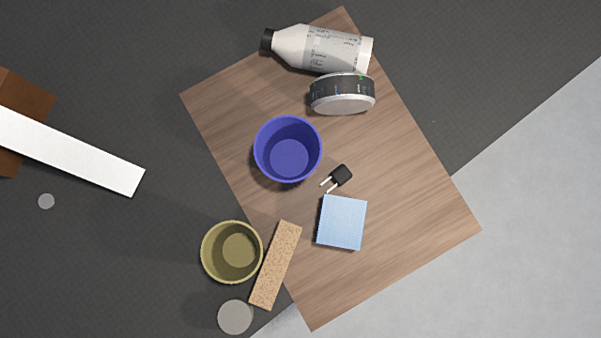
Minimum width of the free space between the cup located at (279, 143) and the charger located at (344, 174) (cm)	2.4
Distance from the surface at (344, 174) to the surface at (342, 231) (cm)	7.9
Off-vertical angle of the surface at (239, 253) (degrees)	90
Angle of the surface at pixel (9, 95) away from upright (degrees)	0
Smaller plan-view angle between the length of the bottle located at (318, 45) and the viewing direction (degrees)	79
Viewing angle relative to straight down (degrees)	8
